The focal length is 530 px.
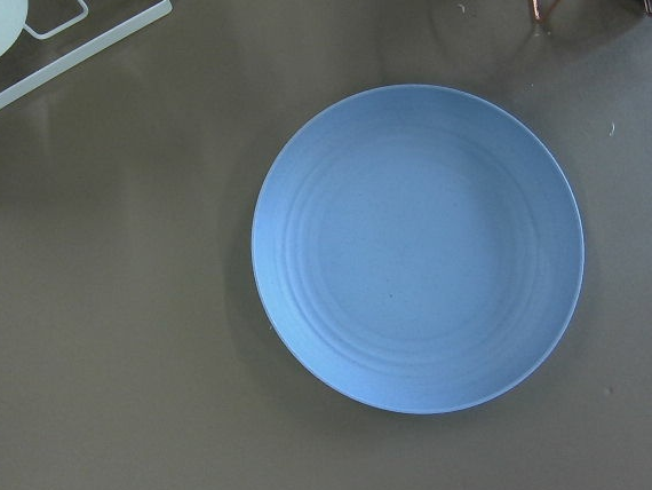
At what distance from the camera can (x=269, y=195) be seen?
0.373m

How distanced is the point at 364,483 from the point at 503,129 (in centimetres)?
26.7

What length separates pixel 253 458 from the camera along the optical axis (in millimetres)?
362

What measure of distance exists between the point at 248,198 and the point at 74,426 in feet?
0.656

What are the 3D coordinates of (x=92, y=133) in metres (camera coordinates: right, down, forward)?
(-0.175, -0.084, 0.395)

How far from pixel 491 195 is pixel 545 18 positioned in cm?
14.9

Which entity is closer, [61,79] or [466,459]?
[466,459]

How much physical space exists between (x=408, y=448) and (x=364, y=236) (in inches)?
5.91

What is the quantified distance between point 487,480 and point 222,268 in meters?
0.235

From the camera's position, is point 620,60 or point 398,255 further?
point 620,60

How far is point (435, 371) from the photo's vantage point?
369mm

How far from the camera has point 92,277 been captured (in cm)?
37.9

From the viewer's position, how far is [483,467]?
36.5 centimetres

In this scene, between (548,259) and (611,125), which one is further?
(611,125)

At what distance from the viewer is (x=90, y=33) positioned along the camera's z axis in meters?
0.406

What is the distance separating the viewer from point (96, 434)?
0.362 meters

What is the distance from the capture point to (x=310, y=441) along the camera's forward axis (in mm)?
365

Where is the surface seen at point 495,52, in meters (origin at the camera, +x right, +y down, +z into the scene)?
(0.130, -0.148, 0.413)

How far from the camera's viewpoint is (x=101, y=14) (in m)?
0.408

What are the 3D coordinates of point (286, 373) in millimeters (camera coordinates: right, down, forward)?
(-28, 90, 372)

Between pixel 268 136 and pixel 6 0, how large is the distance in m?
0.182
